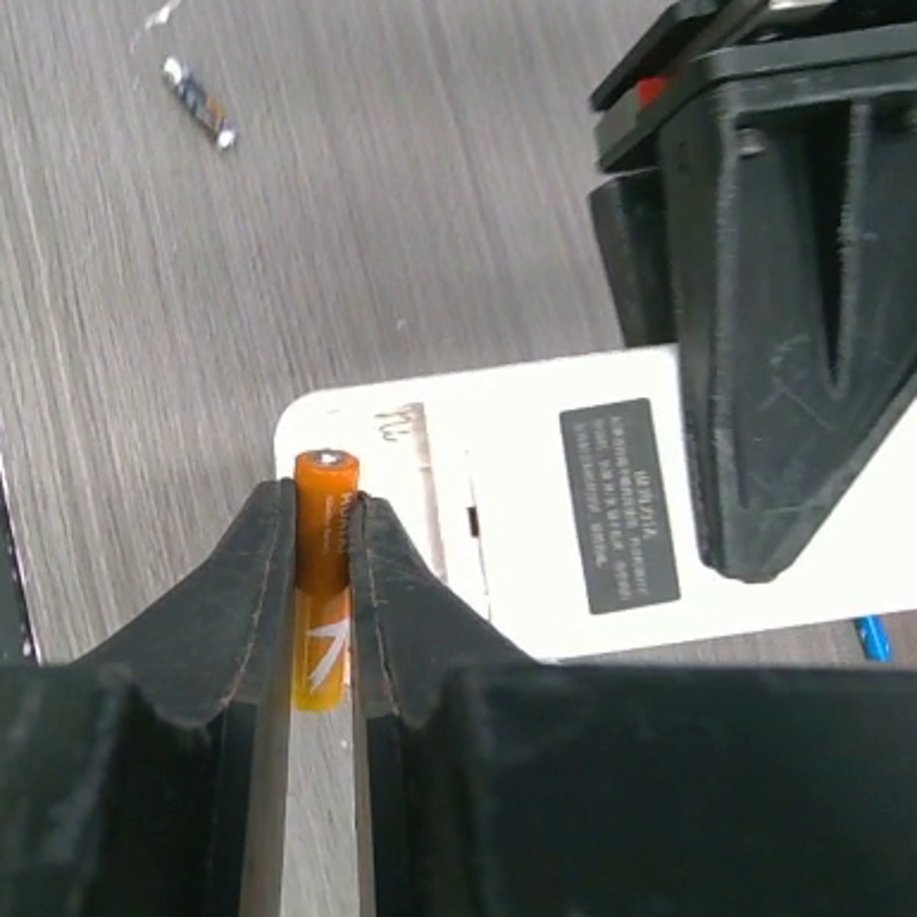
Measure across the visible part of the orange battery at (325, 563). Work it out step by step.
True size ≈ 4.0 cm
Endpoints: (324, 711), (327, 451)
Apparent size = √((327 − 324)² + (711 − 451)²) = 260 px
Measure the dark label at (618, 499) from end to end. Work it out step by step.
True size ≈ 3.6 cm
Endpoints: (604, 405), (635, 607)
Apparent size = √((635 − 604)² + (607 − 405)²) = 204 px
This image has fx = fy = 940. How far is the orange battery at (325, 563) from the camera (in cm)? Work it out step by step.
Distance = focal length × true size / apparent size = 940 × 4.0 / 260 = 14.5 cm
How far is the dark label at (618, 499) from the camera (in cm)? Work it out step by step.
Distance = focal length × true size / apparent size = 940 × 3.6 / 204 = 16.6 cm
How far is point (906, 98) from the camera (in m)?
0.142
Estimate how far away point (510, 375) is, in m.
0.165
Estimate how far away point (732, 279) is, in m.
0.149
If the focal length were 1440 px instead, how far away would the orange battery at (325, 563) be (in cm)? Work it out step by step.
Distance = focal length × true size / apparent size = 1440 × 4.0 / 260 = 22.2 cm
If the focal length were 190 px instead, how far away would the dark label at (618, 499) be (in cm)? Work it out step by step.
Distance = focal length × true size / apparent size = 190 × 3.6 / 204 = 3.4 cm
